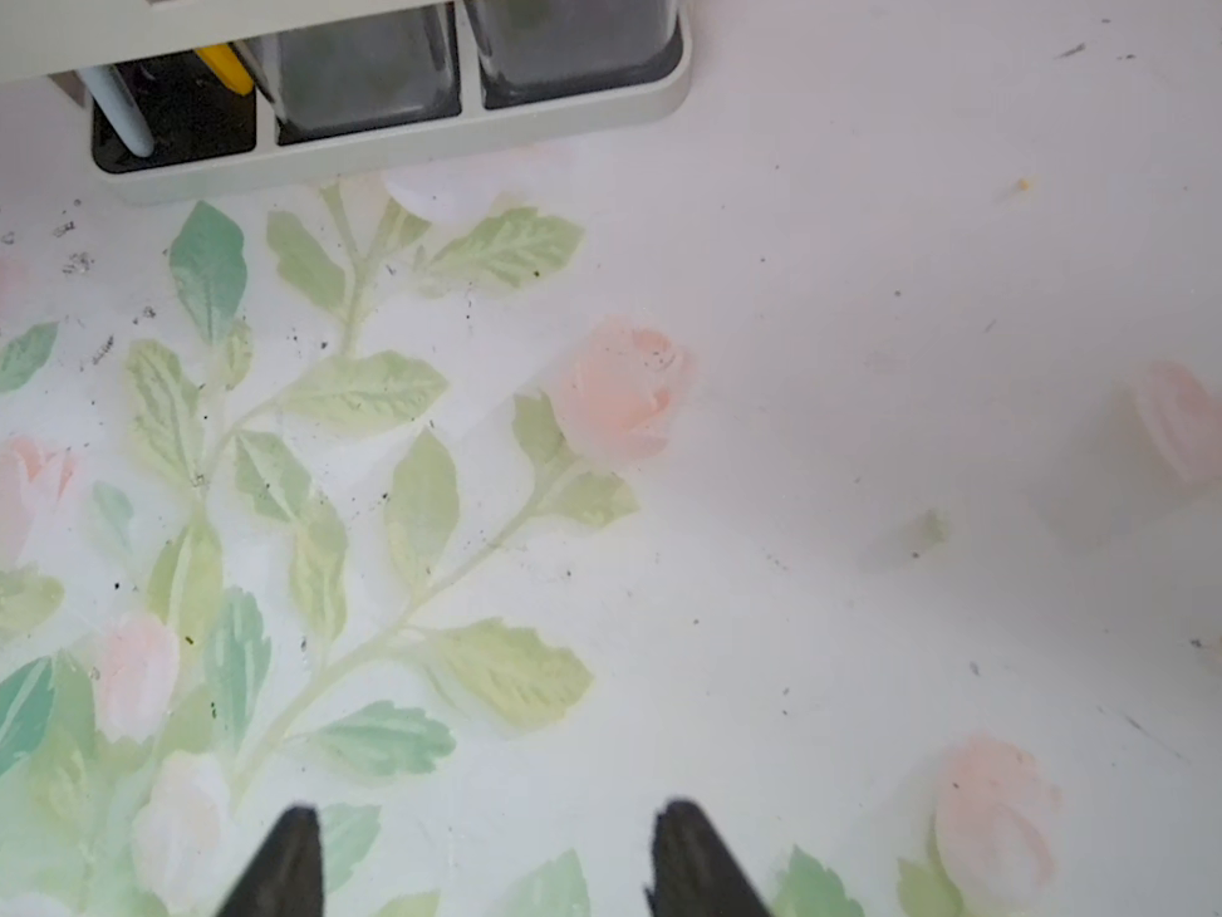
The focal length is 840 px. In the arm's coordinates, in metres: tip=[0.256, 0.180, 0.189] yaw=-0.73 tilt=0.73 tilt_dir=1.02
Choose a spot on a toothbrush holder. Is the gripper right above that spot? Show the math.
Toothbrush holder: pixel (297, 8)
Where the gripper would land: (581, 679)
Error right in the picture ≈ -0.071 m
Error up in the picture ≈ 0.174 m
Picture right, in the arm's axes = (cos(yaw), sin(yaw)) = (cos(-0.73), sin(-0.73)) = (0.745, -0.667)
Picture up, in the arm's axes = (-sin(yaw), cos(yaw)) = (0.667, 0.745)
Move = error right × picture right + error up × picture up = -0.071 × (0.745, -0.667) + 0.174 × (0.667, 0.745) = (0.063, 0.177) m
Target = tip + move = (0.256, 0.180) + (0.063, 0.177) = (0.319, 0.357) m
Length of the move = √(0.063² + 0.177²) = 0.188 m
Lined up (within 0.02 m)? 0.188 ≥ 0.02, so no
